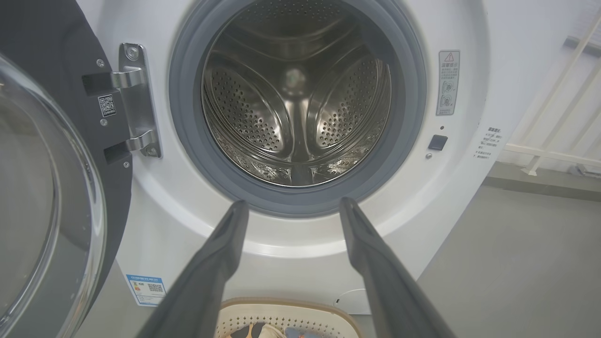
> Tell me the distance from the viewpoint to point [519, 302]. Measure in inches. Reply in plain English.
The estimated depth of point [519, 302] from the camera is 23.9 inches.
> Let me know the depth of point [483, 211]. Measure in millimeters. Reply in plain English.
The depth of point [483, 211] is 960 millimeters.
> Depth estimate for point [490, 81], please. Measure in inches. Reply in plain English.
The distance from the camera to point [490, 81] is 10.2 inches.
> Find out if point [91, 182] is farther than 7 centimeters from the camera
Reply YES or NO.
YES
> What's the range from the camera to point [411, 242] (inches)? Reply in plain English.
The distance between the lens and point [411, 242] is 15.5 inches.
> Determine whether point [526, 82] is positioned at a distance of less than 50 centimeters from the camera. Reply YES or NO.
YES
